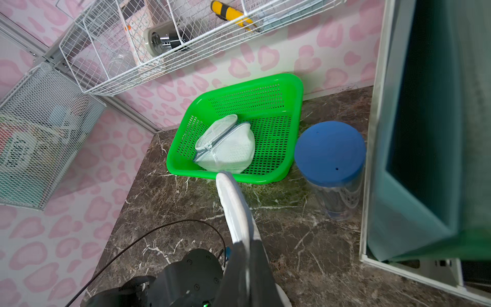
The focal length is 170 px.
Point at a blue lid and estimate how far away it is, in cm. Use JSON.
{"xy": [330, 148], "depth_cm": 17.9}
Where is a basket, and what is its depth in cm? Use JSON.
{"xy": [265, 100], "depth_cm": 48.9}
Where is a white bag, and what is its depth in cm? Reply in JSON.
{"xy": [225, 146], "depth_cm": 47.6}
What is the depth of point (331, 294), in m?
0.283
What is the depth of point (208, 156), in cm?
49.4
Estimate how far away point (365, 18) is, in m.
0.337
